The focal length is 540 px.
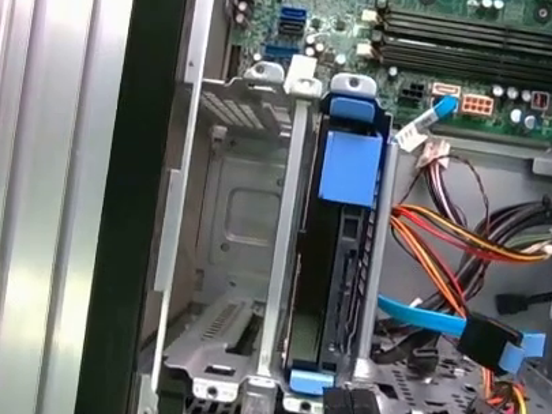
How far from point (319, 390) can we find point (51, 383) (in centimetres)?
25.4

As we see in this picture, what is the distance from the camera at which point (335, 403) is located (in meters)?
0.144

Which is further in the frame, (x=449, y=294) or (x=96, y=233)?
(x=96, y=233)

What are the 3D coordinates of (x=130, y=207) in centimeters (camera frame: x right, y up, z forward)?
(-5.1, 0.0, 19.3)

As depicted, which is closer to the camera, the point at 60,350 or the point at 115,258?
the point at 115,258

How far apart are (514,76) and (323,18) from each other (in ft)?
0.413

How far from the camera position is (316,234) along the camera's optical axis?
208 mm

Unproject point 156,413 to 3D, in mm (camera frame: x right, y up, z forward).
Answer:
(-44, -75, 200)

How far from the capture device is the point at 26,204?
0.378m

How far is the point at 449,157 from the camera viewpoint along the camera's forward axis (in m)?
0.318

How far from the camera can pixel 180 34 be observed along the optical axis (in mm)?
191

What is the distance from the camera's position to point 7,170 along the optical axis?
1.242 feet

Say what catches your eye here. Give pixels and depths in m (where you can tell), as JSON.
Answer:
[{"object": "blue data cable", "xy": [464, 337]}, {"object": "disk", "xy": [340, 270], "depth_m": 0.208}]

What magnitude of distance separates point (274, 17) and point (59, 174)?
18.0 centimetres

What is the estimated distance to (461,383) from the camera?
29.7 centimetres

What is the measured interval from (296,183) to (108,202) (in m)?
0.068

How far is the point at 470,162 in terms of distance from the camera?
1.134ft
